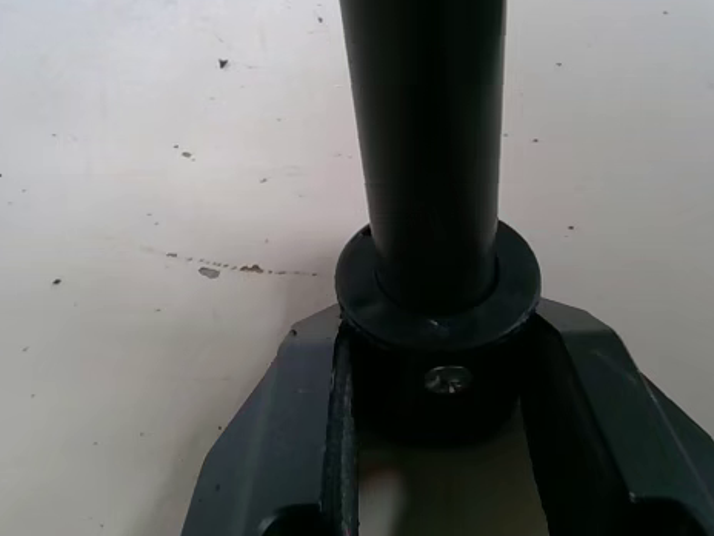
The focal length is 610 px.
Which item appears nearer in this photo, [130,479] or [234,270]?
[130,479]

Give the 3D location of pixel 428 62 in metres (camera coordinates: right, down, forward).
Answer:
(0.007, -0.020, 0.059)

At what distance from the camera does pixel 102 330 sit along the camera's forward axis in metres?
0.111

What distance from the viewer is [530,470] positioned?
8.6 cm

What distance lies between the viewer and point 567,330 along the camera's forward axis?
0.250 ft

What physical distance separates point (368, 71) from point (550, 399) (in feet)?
0.149

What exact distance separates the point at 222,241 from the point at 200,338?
2.2 cm

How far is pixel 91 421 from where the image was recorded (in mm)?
100

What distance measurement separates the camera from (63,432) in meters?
0.099

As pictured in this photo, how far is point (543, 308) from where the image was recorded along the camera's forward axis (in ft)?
0.273

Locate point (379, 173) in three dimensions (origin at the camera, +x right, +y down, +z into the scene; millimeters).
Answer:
(3, -11, 69)

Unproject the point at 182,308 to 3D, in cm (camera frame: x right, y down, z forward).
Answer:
(-3.2, 0.7, 11.3)

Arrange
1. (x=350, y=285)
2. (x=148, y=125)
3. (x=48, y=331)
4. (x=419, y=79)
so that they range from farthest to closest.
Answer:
(x=148, y=125), (x=48, y=331), (x=350, y=285), (x=419, y=79)

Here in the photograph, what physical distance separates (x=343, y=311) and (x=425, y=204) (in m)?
0.020

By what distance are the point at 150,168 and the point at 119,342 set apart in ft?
0.147

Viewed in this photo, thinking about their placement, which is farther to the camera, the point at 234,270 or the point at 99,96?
the point at 99,96

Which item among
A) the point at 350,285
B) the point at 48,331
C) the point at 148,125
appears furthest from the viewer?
the point at 148,125

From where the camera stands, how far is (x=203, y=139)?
143 millimetres

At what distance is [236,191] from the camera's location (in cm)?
13.1

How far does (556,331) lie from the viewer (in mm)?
77

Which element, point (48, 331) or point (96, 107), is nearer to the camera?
point (48, 331)

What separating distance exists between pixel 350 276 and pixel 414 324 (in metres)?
0.012

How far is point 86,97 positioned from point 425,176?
123mm
